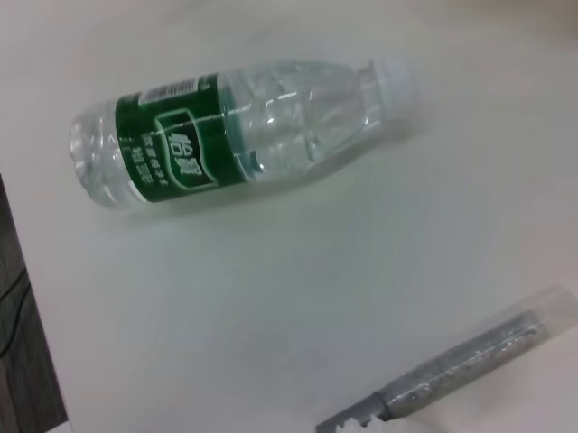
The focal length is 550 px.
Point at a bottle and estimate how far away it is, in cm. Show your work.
Position in the image: (256, 124)
Edge pixels: (231, 71), (253, 181)
Span in pixels = sqrt((253 - 231)^2 + (181 - 71)^2) = 112 px
Physical span ≈ 5.9 cm
Distance from the camera = focal length * physical span / span in pixels = 550 * 5.9 / 112 = 29.0 cm
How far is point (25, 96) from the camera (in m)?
0.39
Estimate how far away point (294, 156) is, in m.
0.29
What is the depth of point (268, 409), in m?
0.26
